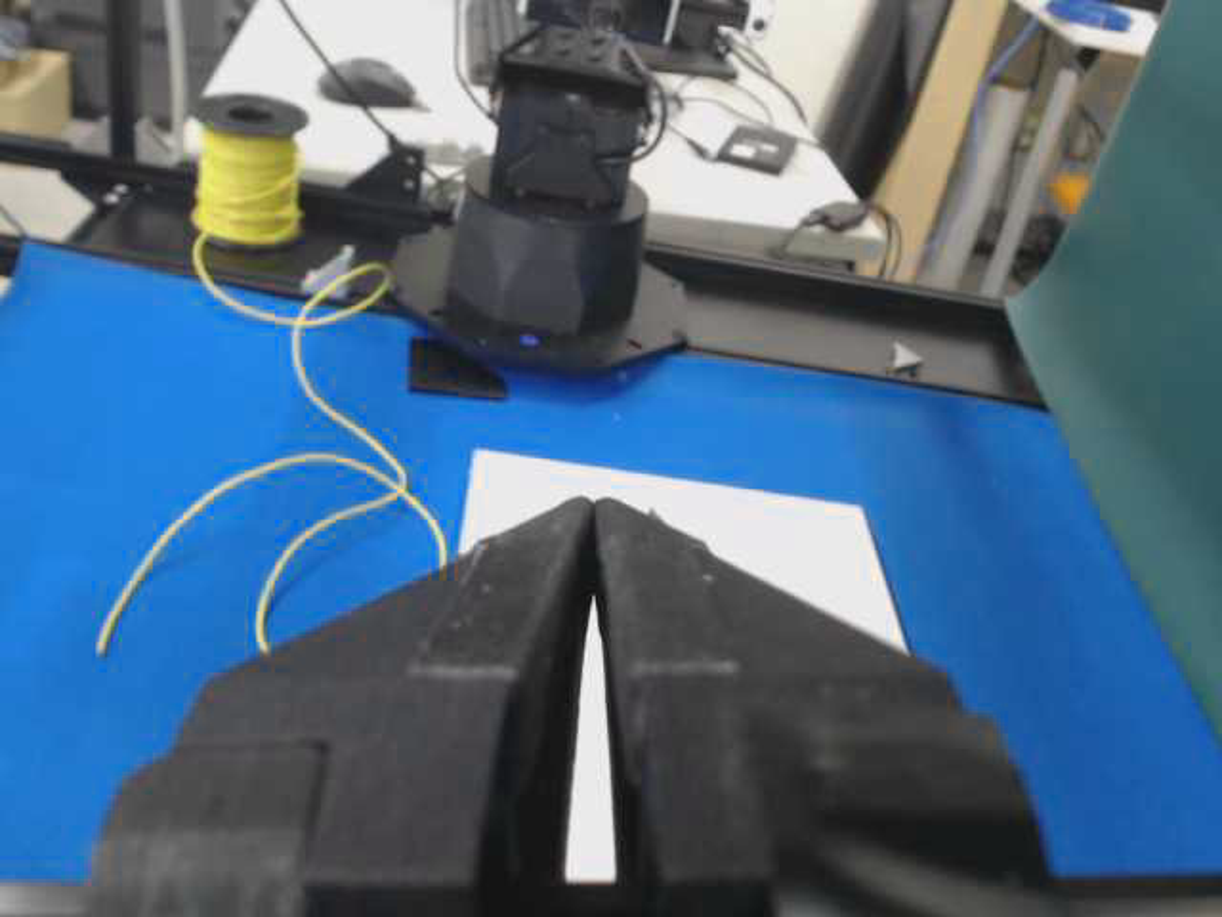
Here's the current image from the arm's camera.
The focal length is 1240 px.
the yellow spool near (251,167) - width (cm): 7
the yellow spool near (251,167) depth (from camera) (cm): 85
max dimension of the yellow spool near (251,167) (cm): 11
